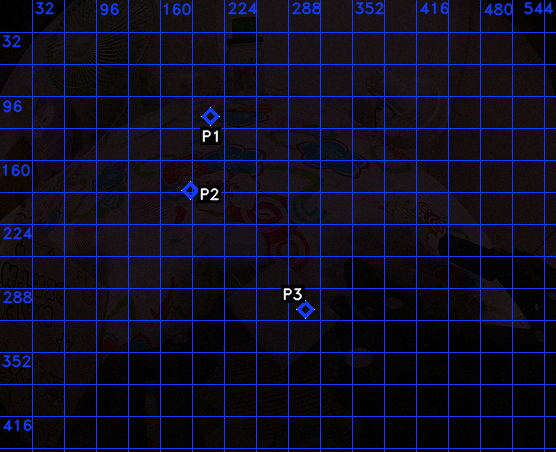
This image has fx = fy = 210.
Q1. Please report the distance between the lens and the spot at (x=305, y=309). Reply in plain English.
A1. The depth is 10 cm.

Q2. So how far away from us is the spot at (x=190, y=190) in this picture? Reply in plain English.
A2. Depth: 18 cm.

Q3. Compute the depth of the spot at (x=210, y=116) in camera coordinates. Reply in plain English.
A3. Roughly 30 cm.

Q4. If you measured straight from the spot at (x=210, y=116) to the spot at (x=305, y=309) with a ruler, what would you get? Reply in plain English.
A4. Best guess: 35 cm.

